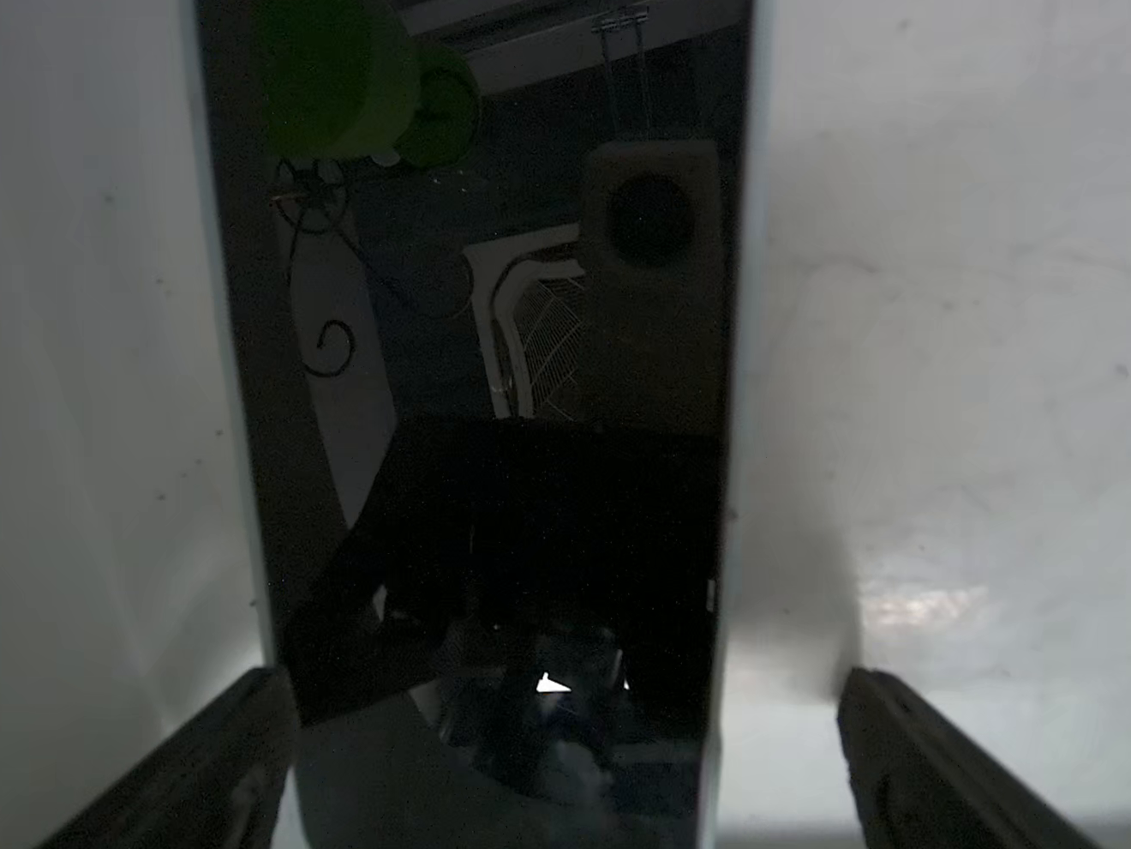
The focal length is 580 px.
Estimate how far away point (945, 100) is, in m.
0.071
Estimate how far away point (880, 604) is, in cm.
9.1
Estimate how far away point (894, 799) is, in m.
0.068
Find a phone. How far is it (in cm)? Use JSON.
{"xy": [477, 57], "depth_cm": 7.7}
